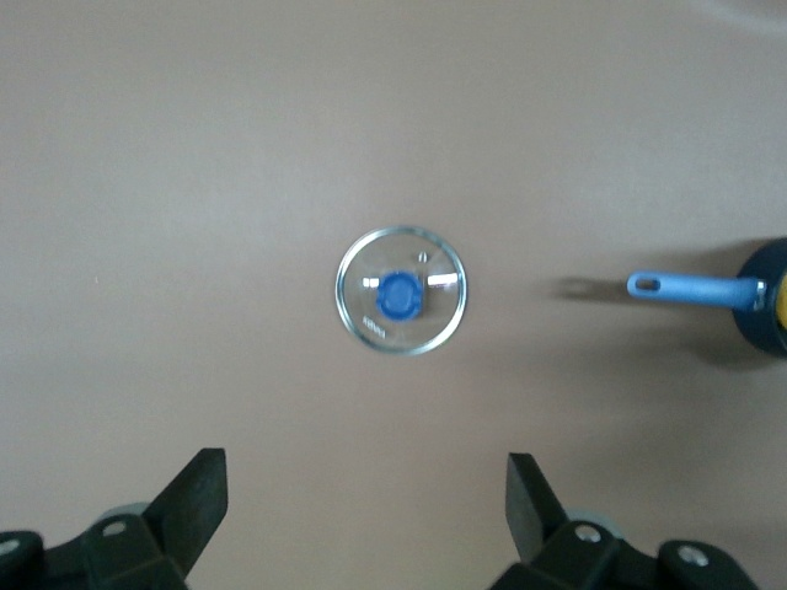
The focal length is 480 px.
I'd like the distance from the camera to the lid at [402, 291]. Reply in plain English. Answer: Seen from the camera, the lid at [402, 291] lies at a depth of 58.1 centimeters.
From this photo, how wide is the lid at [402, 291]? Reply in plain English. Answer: The real width of the lid at [402, 291] is roughly 17.4 centimeters.
